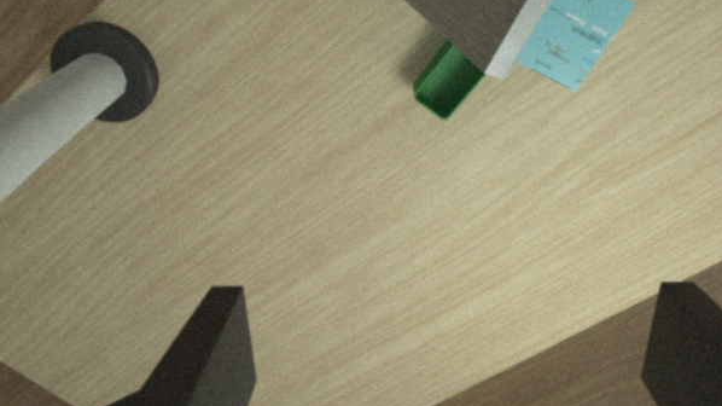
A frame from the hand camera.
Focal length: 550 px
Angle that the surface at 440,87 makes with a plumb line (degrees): 90
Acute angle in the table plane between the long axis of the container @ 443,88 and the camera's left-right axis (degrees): 55
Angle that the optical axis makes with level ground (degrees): 59
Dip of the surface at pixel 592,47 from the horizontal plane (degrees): 0
